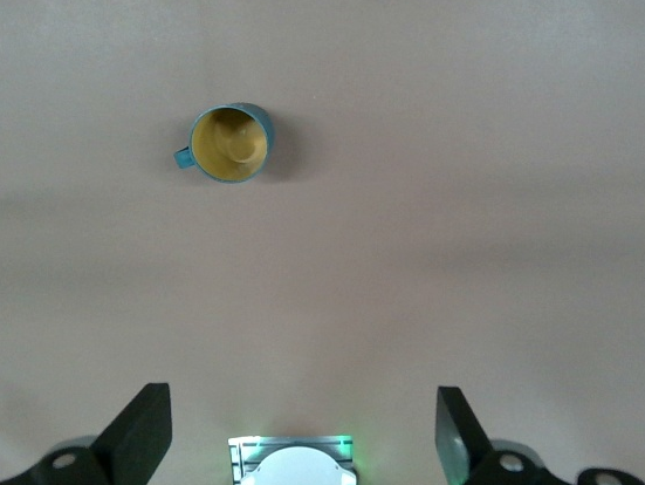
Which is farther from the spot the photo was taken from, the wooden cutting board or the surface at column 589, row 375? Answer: I don't see a wooden cutting board.
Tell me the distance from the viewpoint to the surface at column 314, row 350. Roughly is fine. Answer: The surface at column 314, row 350 sits about 0.67 meters away.
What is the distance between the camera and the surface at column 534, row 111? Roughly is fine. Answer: Close to 0.55 meters.
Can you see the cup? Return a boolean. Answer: True
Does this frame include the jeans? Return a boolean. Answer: False
